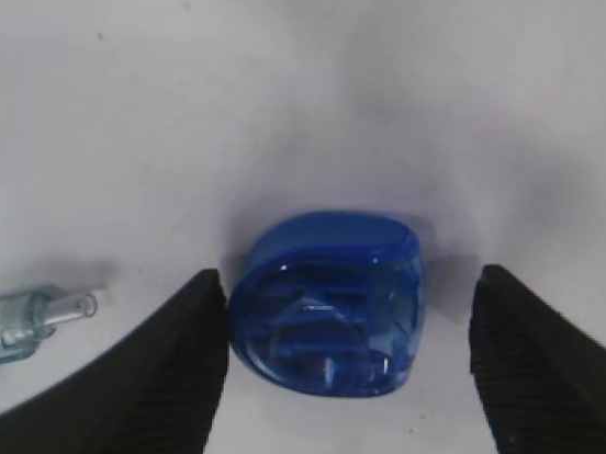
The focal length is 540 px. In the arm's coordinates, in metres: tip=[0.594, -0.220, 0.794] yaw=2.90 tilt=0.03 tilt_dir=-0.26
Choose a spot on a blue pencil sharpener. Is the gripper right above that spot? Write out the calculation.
Blue pencil sharpener: pixel (328, 304)
Spot straight below the gripper: (346, 282)
Offset right in the picture ≈ -0.003 m
Offset up in the picture ≈ 0.003 m
Picture right, in the arm's axes = (cos(yaw), sin(yaw)) = (cos(2.90), sin(2.90)) = (-0.971, 0.239)
Picture up, in the arm's axes = (-sin(yaw), cos(yaw)) = (-0.239, -0.971)
Move = offset right · picture right + offset up · picture up = -0.003 · (-0.971, 0.239) + 0.003 · (-0.239, -0.971) = (0.002, -0.004) m
Goal = tip + move = (0.594, -0.220) + (0.002, -0.004) = (0.596, -0.224) m
Distance to move = √(0.002² + (-0.004)²) = 0.004 m
Lined up (within 0.02 m)? 0.004 < 0.02, so yes
